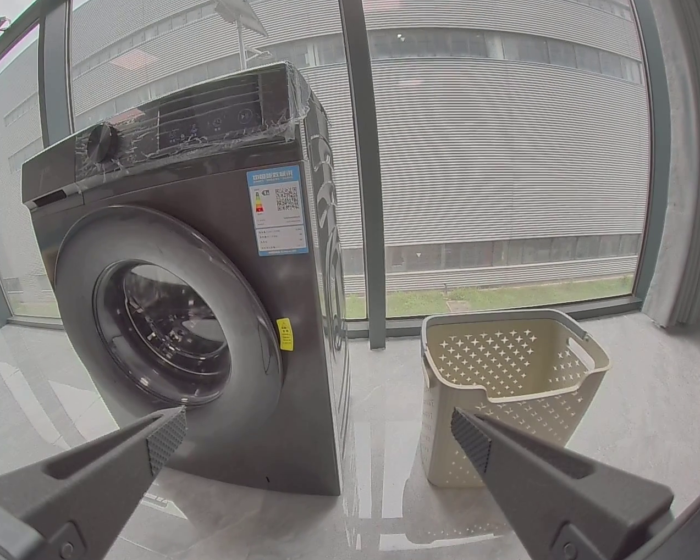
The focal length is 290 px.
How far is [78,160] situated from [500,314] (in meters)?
0.906

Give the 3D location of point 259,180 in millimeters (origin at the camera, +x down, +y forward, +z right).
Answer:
(-120, 318, -106)

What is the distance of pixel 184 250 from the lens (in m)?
0.342

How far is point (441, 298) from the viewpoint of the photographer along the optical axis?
1199 mm

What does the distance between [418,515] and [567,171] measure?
127.1cm

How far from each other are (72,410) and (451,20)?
201.3cm

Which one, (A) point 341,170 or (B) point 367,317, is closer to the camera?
(A) point 341,170

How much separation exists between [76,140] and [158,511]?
822 millimetres

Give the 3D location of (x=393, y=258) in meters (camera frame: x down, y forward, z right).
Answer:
(-0.083, 1.116, 0.172)

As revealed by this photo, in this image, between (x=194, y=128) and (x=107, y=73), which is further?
(x=107, y=73)

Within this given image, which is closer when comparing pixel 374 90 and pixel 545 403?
pixel 545 403

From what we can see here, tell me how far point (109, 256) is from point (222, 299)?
0.211 metres

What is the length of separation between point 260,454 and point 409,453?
1.289 feet

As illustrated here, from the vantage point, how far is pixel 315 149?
375 mm

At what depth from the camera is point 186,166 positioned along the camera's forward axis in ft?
1.011

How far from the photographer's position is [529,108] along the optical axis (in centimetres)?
88.2

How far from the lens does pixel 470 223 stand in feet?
3.496

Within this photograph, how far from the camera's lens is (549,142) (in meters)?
0.931

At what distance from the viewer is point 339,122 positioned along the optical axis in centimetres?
95.0

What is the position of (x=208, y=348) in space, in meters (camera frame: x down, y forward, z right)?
(0.129, 0.481, -0.259)

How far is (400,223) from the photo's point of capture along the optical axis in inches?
41.85

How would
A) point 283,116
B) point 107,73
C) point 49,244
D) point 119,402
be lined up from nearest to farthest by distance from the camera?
point 283,116, point 49,244, point 119,402, point 107,73

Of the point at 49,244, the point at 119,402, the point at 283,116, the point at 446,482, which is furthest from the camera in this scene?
the point at 446,482
